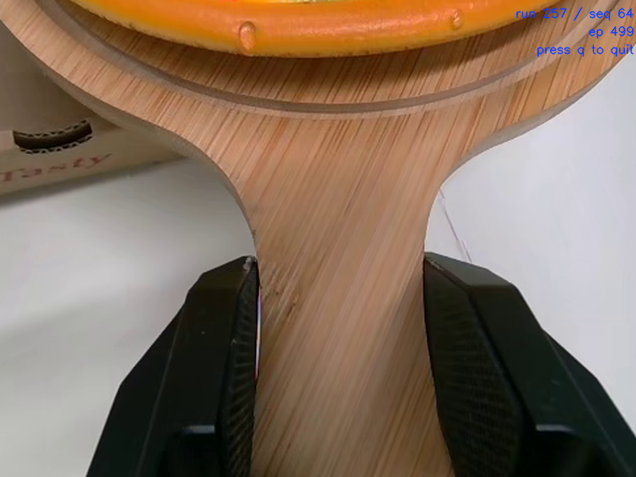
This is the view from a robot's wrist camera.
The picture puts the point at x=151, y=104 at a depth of 0.109 m.
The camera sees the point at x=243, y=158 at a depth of 0.106 m.
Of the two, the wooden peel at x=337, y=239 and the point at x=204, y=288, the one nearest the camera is the point at x=204, y=288.
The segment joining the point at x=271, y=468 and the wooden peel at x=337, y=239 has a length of 0.041 m.
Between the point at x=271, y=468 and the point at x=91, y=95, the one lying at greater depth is the point at x=91, y=95.
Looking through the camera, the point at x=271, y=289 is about 0.094 m away.
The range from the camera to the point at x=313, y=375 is 0.090 m.
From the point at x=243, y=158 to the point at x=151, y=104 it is 0.024 m.
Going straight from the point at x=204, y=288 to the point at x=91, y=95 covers 0.060 m.
